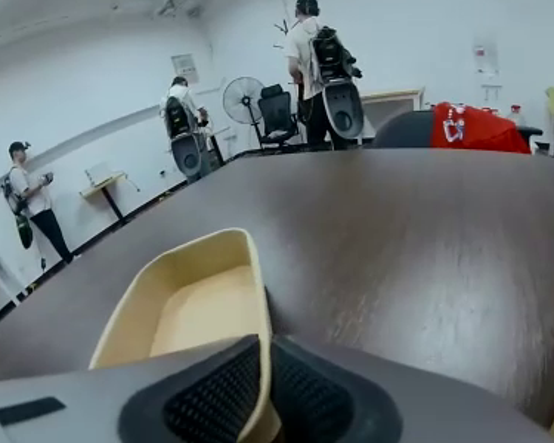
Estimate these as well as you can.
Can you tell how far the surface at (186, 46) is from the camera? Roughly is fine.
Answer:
Around 312 cm
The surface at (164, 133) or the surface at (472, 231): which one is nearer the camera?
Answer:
The surface at (472, 231)
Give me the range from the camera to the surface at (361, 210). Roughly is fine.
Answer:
Around 26 cm
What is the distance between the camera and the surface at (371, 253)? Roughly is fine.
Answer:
Around 20 cm
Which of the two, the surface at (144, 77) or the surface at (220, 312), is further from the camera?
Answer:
The surface at (144, 77)
